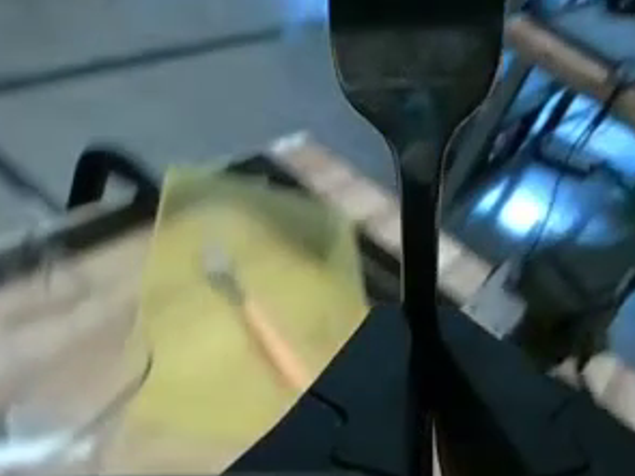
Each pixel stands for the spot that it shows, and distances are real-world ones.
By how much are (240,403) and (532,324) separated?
27.5 centimetres

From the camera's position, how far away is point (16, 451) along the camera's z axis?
18.41 inches

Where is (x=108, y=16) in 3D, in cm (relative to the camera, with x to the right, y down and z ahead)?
(-85.6, -91.4, 288.8)

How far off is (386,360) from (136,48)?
2882mm

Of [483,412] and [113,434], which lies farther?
[113,434]

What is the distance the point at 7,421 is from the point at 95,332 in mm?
102

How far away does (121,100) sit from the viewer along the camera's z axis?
2.452 metres

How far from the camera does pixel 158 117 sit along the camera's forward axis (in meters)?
2.451

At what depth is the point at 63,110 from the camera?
2264 millimetres

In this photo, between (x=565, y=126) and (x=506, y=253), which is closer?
(x=506, y=253)

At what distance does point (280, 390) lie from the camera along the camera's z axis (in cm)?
57.2

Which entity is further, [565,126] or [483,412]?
[565,126]

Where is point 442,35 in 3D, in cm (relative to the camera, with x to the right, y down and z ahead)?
(1.7, -2.7, 9.3)

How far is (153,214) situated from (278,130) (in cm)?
203.4

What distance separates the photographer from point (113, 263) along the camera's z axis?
2.061 ft

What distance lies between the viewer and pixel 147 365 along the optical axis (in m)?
0.559

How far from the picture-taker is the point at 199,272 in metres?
0.659

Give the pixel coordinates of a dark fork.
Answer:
[412, 18]
